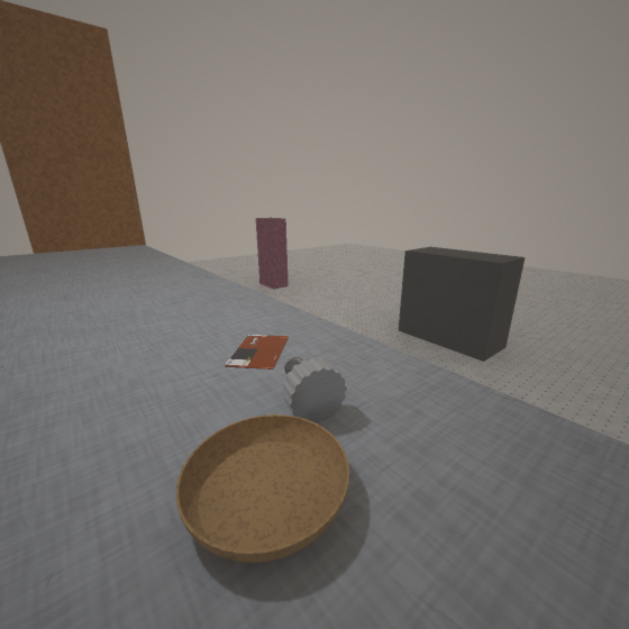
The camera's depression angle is 20 degrees.
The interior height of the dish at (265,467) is 16 mm.
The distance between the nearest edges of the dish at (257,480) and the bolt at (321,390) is 7 mm.
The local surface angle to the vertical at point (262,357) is 90 degrees.
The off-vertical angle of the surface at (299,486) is 90 degrees.
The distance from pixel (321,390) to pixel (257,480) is 76 mm.
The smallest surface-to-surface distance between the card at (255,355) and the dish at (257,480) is 104 mm.
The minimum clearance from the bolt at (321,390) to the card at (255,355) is 47 mm.
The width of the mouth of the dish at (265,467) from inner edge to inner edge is 94 mm.
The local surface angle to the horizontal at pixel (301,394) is 90 degrees.
